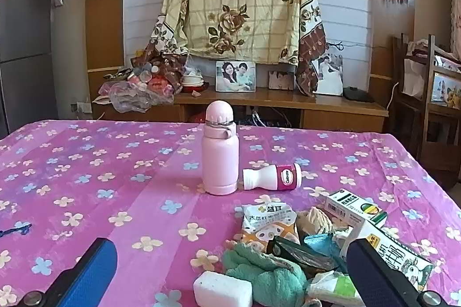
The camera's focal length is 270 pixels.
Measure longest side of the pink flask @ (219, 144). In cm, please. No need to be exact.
17
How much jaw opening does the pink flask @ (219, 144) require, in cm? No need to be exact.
7
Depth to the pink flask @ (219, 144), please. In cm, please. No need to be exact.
46
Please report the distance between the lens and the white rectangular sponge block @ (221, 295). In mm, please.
254
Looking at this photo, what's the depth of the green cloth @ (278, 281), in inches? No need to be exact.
10
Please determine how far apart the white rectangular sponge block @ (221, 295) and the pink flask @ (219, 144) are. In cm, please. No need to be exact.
27
